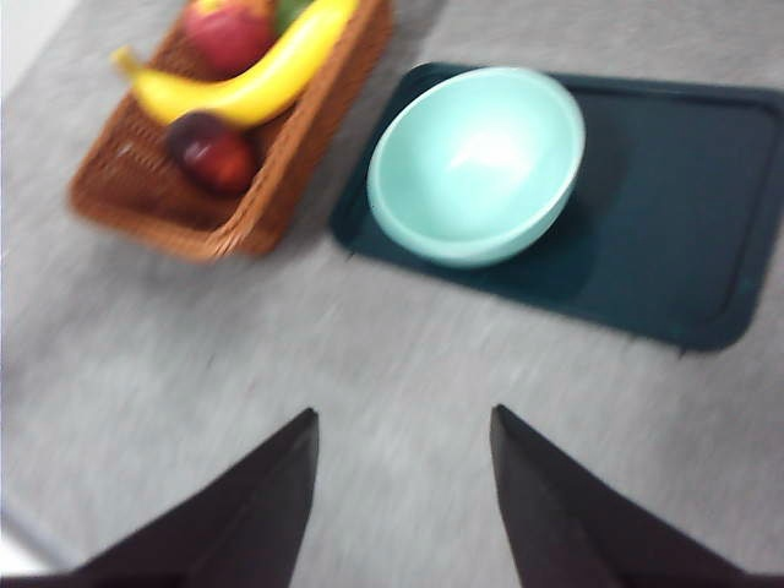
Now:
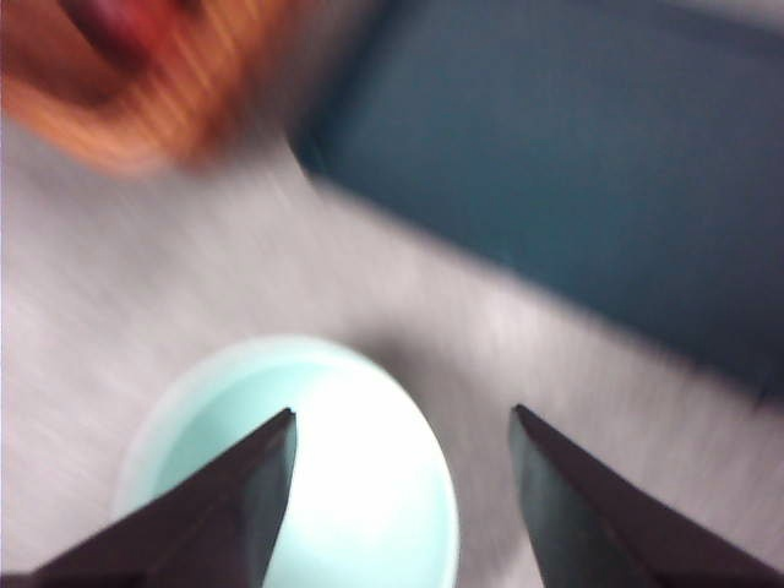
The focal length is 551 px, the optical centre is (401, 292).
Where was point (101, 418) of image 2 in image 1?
[207, 447]
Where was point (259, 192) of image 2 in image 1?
[305, 268]
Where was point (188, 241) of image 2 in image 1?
[258, 311]
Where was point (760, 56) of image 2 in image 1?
[645, 114]
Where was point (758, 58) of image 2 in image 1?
[644, 115]
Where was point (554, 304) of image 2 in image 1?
[523, 310]
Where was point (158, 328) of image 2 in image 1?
[243, 376]
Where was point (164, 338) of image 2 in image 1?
[248, 382]
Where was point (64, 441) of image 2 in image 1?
[182, 468]
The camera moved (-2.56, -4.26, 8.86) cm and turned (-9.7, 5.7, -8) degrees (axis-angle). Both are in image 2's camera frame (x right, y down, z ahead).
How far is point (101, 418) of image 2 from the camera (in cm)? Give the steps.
Match in image 1: (207, 447)
Lens distortion: small
With the camera's turn undone = (207, 447) rotated by (9.7, -5.7, 8) degrees = (136, 322)
Shift in y = 322 - 418 = -96 px
Pixels from centre = 322 - 292 = 30 px
Depth = (focal length * move down - pixels from centre * move ahead) / shift = (551 * (-4.26) - 30 * 8.86) / (-96) = (-2347.26 - 265.8) / (-96) = -2613.06 / (-96) = 27.2 cm
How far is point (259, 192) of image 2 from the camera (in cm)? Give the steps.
Match in image 1: (305, 268)
Lens distortion: small
With the camera's turn undone = (305, 268) rotated by (9.7, -5.7, 8) degrees = (256, 154)
Shift in y = 154 - 192 = -38 px
Pixels from centre = 154 - 292 = -138 px
Depth = (focal length * move down - pixels from centre * move ahead) / shift = (551 * (-4.26) - (-138) * 8.86) / (-38) = (-2347.26 - (-1222.68)) / (-38) = -1124.58 / (-38) = 29.6 cm
